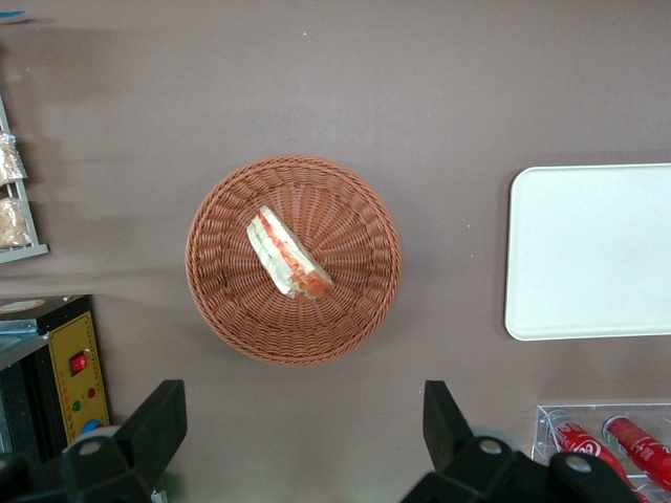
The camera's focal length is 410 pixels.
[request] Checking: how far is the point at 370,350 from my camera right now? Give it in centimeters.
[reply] 63.5
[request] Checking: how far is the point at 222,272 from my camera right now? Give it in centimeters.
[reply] 59.3
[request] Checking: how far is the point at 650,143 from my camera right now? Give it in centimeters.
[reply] 58.7
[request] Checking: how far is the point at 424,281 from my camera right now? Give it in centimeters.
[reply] 61.7
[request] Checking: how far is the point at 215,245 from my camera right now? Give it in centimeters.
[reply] 57.6
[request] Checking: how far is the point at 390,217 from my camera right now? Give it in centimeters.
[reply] 54.5
